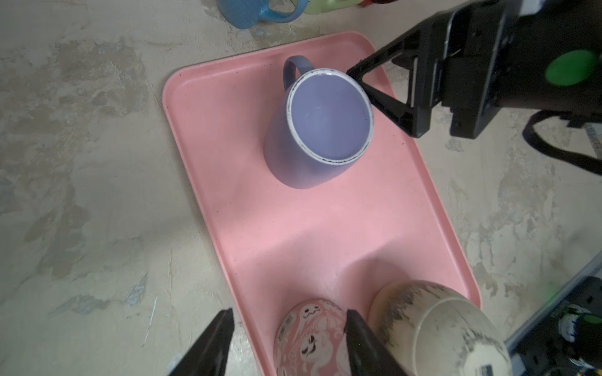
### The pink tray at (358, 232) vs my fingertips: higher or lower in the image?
higher

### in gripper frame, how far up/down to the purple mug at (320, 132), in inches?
1.7 inches up

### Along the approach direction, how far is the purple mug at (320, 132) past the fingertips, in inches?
4.3 inches

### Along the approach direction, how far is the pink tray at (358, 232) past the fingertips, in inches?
5.3 inches

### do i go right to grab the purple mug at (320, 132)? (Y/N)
Y

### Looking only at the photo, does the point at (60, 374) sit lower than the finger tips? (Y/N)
Y

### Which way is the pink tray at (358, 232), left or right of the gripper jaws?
right

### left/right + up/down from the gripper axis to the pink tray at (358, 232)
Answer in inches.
3.3 inches right, then 2.9 inches down

